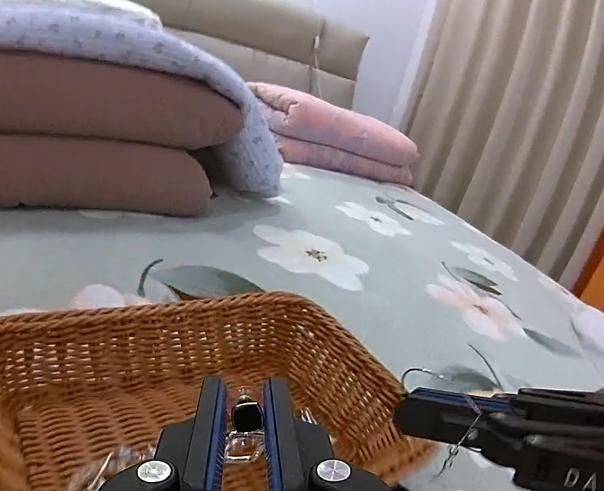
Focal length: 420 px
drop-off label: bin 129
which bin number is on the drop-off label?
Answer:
The drop-off label says bin 129.
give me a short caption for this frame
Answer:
Gripper over a basket on a bed
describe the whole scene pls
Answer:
A black gripper is holding a small shiny item with a dark part over a brown woven basket on a bed with a floral sheet. Folded bedding is stacked towards the headboard, and curtains hang on the right. Another black gripper or tool reaches in from the right with a thin wire-like loop at its jaws.
How far off is the spot at pixel (557, 319) from the wicker basket at (120, 338)?
Answer:
approx. 897 mm
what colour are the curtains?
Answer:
The curtains are beige.
Please report the distance between the lens and the dark stone at (245, 415).
Answer:
approx. 117 mm
distance from the bed at (394, 235) to the dark stone at (245, 415)?
Answer:
approx. 861 mm
